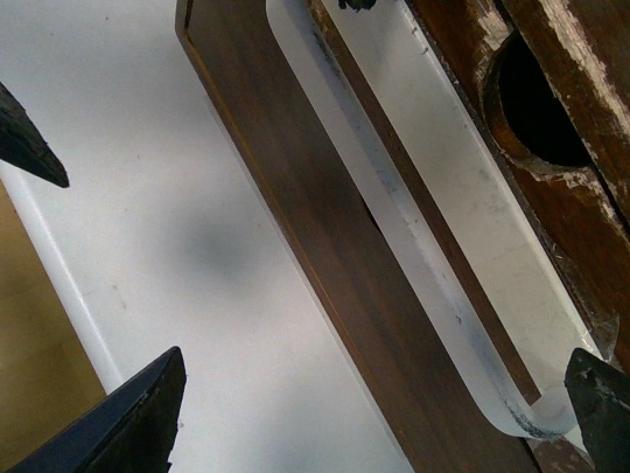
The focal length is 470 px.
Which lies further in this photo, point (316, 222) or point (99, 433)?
point (316, 222)

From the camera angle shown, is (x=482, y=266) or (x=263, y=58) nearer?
(x=482, y=266)

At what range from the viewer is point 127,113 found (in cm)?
29.3

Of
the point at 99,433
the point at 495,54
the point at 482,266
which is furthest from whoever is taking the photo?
the point at 482,266

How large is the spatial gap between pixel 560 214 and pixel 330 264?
5.83 inches

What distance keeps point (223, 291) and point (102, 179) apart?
0.314 feet

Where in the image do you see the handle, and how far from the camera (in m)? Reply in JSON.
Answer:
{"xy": [422, 238], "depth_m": 0.133}

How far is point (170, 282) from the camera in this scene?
0.887 feet

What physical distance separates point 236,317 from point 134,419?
0.201 meters

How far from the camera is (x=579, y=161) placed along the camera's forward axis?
0.429 feet

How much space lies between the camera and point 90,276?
25.6 centimetres

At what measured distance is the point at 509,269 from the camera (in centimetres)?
14.7

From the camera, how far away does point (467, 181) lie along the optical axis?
147mm

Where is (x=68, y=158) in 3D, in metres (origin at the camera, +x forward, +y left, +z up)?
(0.272, 0.142, 0.045)

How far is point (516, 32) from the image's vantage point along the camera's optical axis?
129 mm

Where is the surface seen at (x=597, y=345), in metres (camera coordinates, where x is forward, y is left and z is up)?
(0.135, -0.085, -0.033)

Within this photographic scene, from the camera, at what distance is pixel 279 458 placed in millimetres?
261

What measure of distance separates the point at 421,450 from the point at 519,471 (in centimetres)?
8.0
